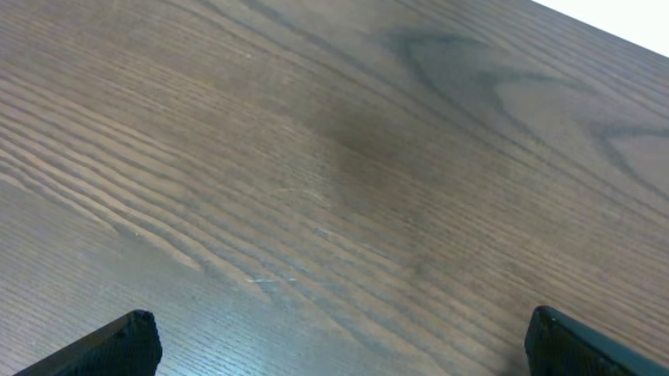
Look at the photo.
Query: How far is the surface at <93, 131> from me, looking through this camera? A rough figure will do.
Result: 32 cm
Query: How far is the surface at <93, 63> from me, looking through this camera? A rough figure will do.
Result: 33 cm
Query: Roughly how much farther back than the surface at <54, 358> is the surface at <421, 45>? A rough figure will do.
Result: 29 cm
Query: Using depth, how far is the surface at <93, 131> from the surface at <54, 358>? A rough figure will do.
Result: 30 cm
Query: Straight-line distance, the surface at <421, 45> to the surface at <149, 356>? A rough figure will do.
Result: 33 cm
Query: Is the surface at <149, 356> farther from the camera than the surface at <545, 34>, or is it the other way around?
Result: The surface at <545, 34>
Query: Could you estimate how far the surface at <525, 371> is from the camera? A rough figure will do.
Result: 30 cm
